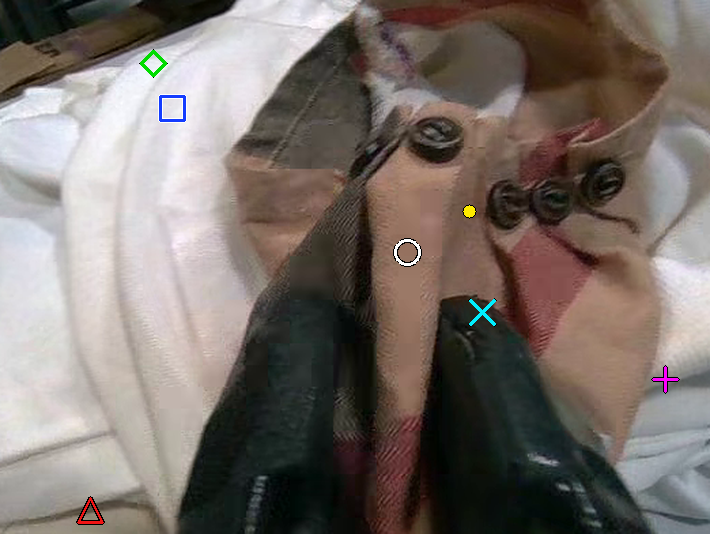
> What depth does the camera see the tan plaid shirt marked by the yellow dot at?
11.0 cm
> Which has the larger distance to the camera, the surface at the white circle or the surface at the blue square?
the surface at the blue square
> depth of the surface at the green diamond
22.4 cm
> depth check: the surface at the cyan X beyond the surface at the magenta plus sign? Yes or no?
no
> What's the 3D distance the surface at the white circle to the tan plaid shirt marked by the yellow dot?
3.2 cm
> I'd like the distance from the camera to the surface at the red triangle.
14.6 cm
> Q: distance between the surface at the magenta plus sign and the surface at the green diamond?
21.1 cm
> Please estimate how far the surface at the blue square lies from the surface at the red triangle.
12.9 cm
